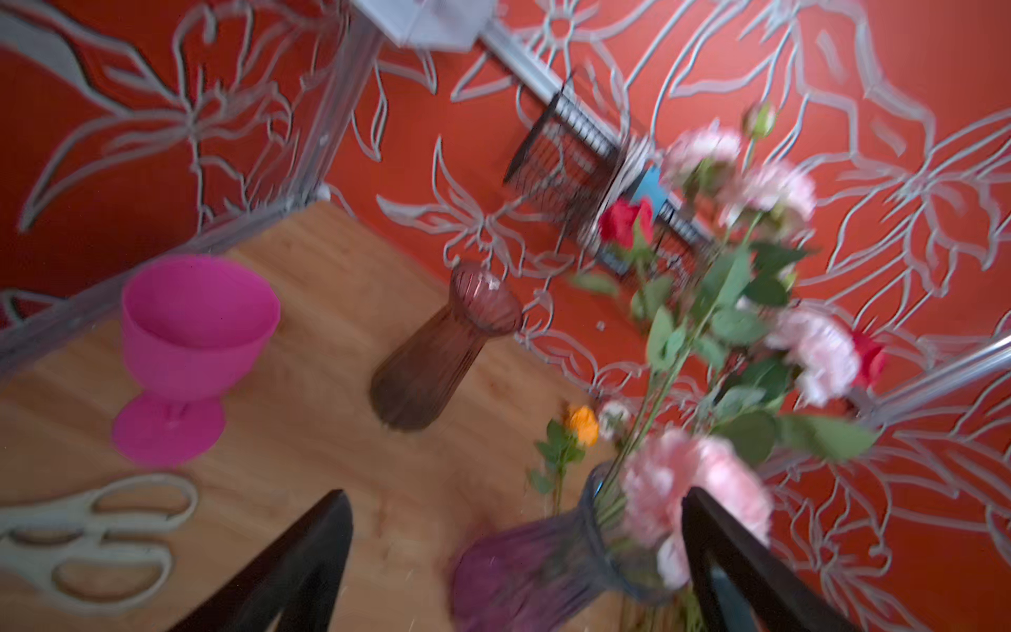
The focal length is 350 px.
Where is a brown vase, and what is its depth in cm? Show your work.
Position in the image: (416, 378)
Opposite edges: (388, 425), (500, 279)
Size in pixels = sqrt((500 - 388)^2 + (425 - 279)^2) = 184 px
Physical size: about 22.4 cm
Depth = focal length * physical size / size in pixels = 350 * 22.4 / 184 = 42.6 cm
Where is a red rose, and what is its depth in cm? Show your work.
Position in the image: (619, 218)
Opposite edges: (599, 226), (652, 222)
Size in pixels = sqrt((652 - 599)^2 + (226 - 222)^2) = 53 px
Physical size: about 5.0 cm
Depth = focal length * physical size / size in pixels = 350 * 5.0 / 53 = 33.0 cm
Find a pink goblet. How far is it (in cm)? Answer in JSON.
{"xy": [201, 312], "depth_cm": 27.2}
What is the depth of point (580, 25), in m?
0.516
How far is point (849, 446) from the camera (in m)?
0.277
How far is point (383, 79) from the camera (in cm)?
58.1
